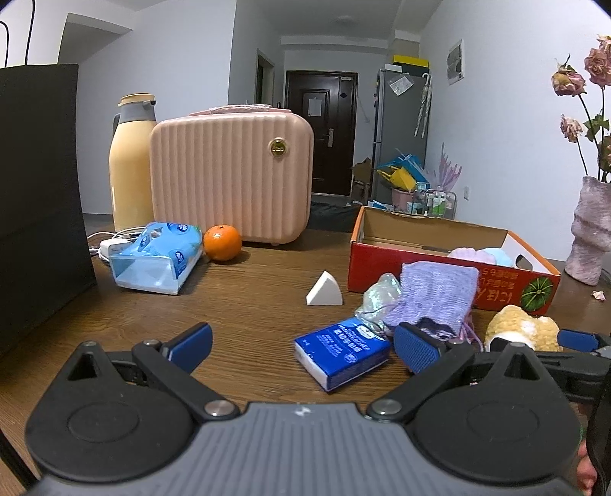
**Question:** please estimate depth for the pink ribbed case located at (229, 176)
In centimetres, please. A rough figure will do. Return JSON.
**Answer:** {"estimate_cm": 47}

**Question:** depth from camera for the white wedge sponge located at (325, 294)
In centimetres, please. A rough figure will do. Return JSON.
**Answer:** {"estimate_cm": 35}

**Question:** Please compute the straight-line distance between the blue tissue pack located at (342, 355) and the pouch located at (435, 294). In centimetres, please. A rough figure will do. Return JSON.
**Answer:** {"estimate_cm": 10}

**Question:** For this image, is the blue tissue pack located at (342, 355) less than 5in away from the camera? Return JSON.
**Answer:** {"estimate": false}

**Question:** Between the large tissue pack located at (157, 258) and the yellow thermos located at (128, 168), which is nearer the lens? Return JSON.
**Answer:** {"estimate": "large tissue pack"}

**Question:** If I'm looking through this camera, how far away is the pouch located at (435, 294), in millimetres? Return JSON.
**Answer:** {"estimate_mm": 245}

